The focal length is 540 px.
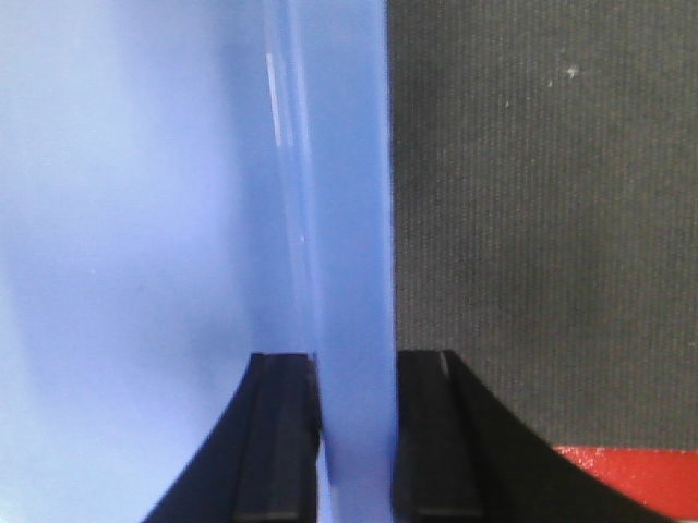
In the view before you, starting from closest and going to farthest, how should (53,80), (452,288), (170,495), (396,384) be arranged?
(170,495), (396,384), (53,80), (452,288)

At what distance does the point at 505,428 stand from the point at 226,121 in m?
0.10

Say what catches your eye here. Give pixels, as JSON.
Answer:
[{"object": "red strip", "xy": [634, 478]}]

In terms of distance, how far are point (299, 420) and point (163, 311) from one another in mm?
81

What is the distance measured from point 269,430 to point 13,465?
0.12 metres

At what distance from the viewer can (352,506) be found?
0.10 metres

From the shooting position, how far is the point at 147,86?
13.9cm

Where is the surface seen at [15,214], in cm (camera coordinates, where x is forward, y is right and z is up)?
(14.3, -8.7, 0.8)

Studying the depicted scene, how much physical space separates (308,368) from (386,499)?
26 millimetres

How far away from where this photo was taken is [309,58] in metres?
0.08

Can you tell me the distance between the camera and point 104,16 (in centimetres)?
13.5

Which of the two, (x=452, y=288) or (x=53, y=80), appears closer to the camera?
(x=53, y=80)

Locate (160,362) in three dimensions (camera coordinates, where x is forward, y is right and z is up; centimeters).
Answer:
(15.8, -5.5, -3.5)

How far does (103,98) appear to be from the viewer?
0.14 m

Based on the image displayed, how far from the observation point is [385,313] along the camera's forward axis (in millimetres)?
89

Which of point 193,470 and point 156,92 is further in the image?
point 156,92

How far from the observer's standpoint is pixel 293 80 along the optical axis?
0.259 feet

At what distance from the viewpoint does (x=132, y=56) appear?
137 mm
